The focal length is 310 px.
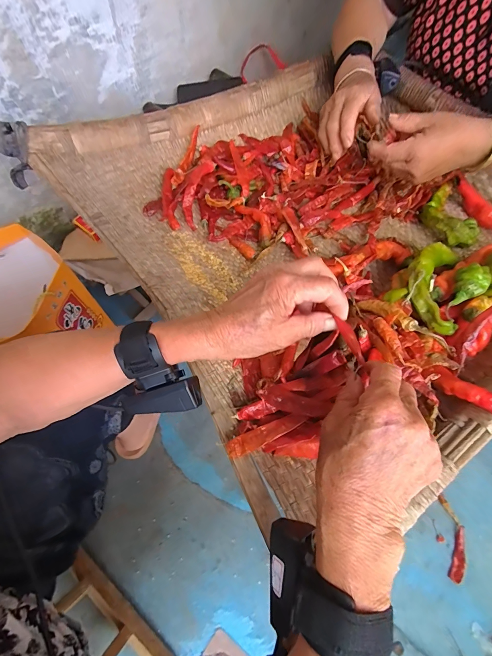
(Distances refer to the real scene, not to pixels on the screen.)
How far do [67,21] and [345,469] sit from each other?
81.5cm

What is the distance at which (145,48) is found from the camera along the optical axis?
2.288ft

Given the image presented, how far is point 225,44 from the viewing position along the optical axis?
84.6cm

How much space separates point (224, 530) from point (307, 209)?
2.080 feet

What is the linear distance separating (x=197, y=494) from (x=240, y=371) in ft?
1.42

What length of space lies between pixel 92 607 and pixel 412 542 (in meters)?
0.66

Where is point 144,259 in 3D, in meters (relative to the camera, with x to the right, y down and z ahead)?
(-0.141, -0.090, 0.432)

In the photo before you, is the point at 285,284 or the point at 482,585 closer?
the point at 285,284

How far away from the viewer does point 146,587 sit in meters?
0.56

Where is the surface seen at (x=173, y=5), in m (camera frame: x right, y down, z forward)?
(-0.151, -0.653, 0.690)

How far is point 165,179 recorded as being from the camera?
1.648ft

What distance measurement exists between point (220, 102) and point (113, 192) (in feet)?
0.75

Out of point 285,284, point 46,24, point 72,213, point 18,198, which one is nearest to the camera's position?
point 285,284

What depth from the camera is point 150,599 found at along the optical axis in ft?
1.81

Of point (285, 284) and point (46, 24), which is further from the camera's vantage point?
point (46, 24)

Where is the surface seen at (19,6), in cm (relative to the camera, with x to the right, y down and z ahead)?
(-35.6, -49.7, 52.1)

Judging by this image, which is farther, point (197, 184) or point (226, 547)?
point (226, 547)

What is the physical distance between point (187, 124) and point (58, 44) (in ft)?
1.02

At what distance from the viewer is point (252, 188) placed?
0.55 m

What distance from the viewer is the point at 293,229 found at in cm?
46.4

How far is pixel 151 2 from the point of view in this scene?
0.65 meters

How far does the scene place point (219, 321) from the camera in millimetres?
256

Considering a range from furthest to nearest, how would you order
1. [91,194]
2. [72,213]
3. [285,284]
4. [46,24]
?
[72,213], [46,24], [91,194], [285,284]
